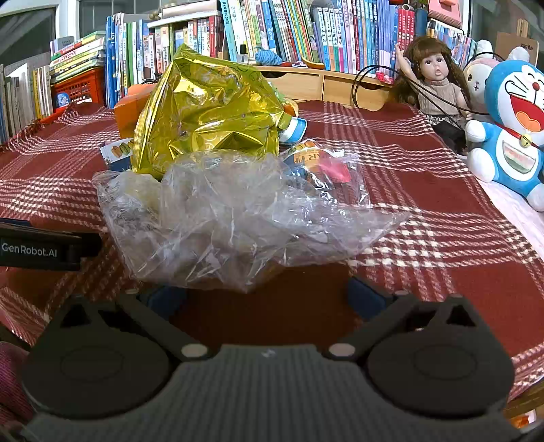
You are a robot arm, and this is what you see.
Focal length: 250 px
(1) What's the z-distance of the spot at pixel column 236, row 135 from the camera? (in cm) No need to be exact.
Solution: Estimated at 22 cm.
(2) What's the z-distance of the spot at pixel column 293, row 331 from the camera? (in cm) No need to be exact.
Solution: Estimated at 13 cm.
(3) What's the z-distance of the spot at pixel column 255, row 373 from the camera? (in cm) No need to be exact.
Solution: Estimated at 5 cm.
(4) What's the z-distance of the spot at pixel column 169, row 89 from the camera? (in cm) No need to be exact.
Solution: Estimated at 19 cm.
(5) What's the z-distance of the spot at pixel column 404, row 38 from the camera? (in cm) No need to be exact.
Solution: Estimated at 44 cm.
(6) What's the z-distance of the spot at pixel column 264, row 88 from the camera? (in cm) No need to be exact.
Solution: Estimated at 23 cm.
